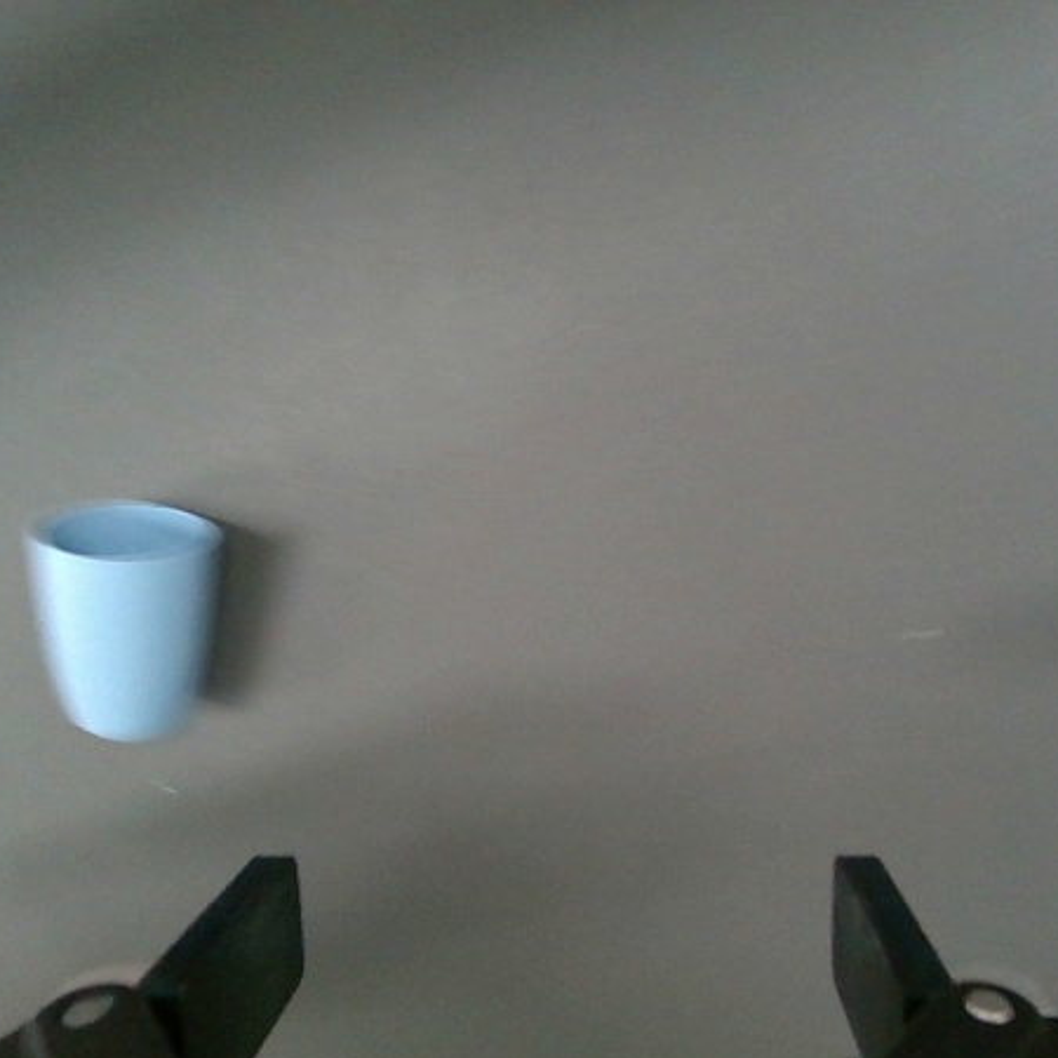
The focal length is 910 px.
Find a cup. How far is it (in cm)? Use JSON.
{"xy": [123, 574], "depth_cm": 43.3}
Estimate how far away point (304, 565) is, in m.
0.47
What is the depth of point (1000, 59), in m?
0.36
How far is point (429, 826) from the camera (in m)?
0.49
